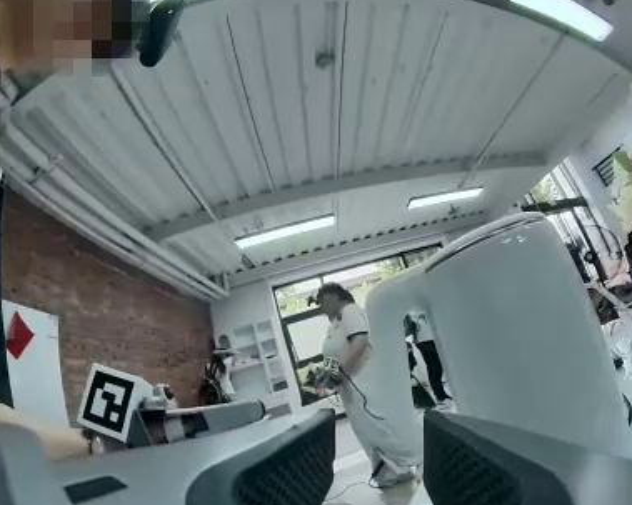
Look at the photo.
From where the picture was taken, the point at [494, 180] is about 11.2 feet away.
From where the picture was taken, the point at [240, 99] is about 6.2 feet away.
Going straight from the point at [494, 180] to the point at [524, 132] covers 3.3 feet.
The distance from the camera to the point at [424, 157] is 9.5 feet.
